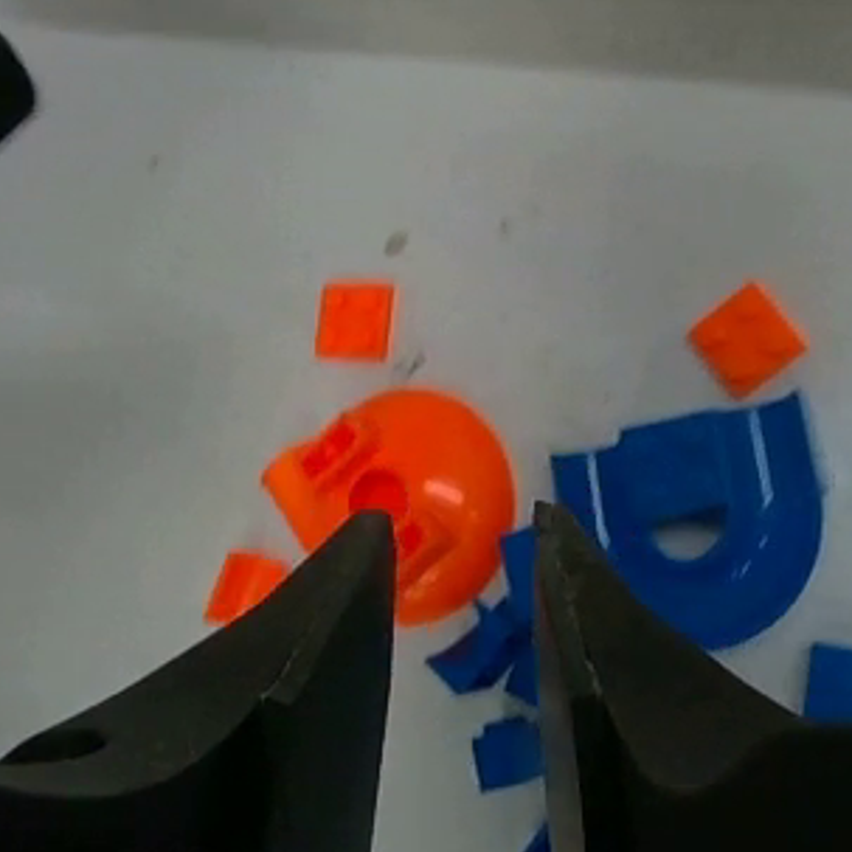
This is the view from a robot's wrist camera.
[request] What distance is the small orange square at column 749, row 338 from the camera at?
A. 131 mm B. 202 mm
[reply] B. 202 mm
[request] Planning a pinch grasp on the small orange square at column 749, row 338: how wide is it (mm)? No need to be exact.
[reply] 16 mm
